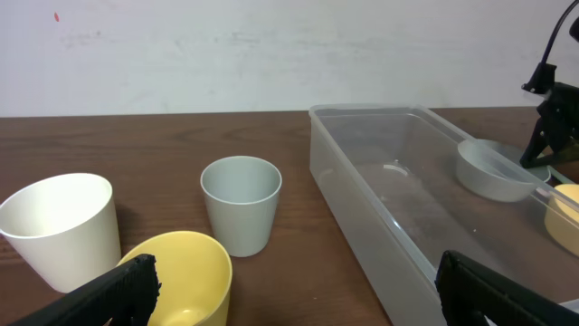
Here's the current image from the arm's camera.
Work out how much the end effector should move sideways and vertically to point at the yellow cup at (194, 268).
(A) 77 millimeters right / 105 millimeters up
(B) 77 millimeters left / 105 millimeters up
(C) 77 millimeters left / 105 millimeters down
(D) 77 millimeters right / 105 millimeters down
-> (C) 77 millimeters left / 105 millimeters down
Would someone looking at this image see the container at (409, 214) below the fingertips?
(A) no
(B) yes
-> (A) no
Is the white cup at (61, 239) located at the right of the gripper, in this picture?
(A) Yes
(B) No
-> (B) No
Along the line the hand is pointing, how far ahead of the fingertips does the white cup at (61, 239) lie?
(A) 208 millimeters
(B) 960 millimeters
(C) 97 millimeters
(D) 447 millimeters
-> (C) 97 millimeters
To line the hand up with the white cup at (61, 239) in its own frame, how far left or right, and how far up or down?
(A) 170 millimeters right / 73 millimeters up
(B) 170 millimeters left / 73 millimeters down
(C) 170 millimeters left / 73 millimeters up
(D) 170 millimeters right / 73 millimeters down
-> (B) 170 millimeters left / 73 millimeters down
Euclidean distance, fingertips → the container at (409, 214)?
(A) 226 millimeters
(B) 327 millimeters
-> (B) 327 millimeters
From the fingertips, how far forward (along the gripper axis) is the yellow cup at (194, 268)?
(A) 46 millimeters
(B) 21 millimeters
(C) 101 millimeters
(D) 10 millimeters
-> (C) 101 millimeters
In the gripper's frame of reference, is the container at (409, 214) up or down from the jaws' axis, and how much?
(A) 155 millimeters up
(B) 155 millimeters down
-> (B) 155 millimeters down
